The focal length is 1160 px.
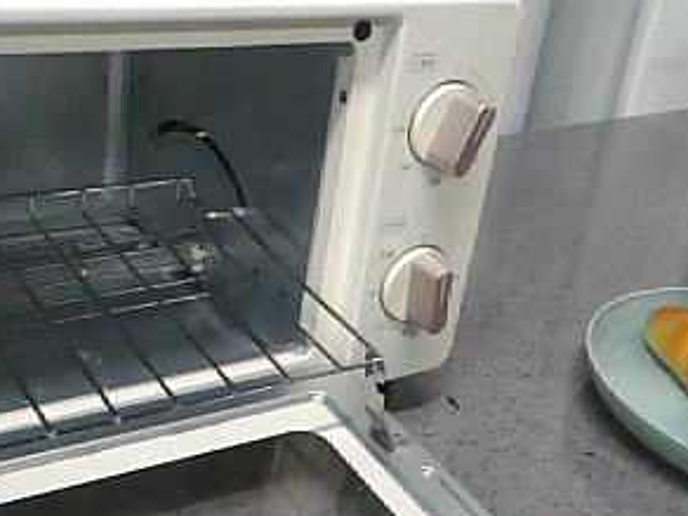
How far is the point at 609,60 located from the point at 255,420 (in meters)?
0.624

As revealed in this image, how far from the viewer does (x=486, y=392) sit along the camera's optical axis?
58.7 cm

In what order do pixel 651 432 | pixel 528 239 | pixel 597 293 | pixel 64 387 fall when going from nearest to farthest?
1. pixel 64 387
2. pixel 651 432
3. pixel 597 293
4. pixel 528 239

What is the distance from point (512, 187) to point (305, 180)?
36.1cm

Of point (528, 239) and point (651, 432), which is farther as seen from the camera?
point (528, 239)

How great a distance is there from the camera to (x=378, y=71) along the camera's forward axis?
1.510 feet

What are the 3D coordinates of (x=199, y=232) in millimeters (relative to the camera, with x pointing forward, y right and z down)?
(592, -74, -13)

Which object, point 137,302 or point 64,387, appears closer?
point 64,387

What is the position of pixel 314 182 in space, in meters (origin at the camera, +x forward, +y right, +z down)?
(0.506, -0.013, -0.033)

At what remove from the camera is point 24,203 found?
59.7 cm

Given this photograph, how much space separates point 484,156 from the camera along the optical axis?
1.640ft

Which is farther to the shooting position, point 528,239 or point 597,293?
point 528,239

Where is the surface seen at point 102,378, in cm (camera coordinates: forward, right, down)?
(47.2, -9.8, 4.9)

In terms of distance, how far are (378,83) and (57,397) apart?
0.577 ft

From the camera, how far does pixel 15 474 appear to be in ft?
1.355

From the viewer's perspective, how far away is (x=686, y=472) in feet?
1.777

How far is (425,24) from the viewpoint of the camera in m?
0.453

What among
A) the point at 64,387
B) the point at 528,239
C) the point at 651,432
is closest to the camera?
the point at 64,387

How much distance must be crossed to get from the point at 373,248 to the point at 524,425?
138 millimetres

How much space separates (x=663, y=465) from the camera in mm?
551

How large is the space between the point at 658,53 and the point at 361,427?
64.0 cm

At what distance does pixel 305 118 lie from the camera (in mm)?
504

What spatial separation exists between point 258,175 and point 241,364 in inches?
3.69
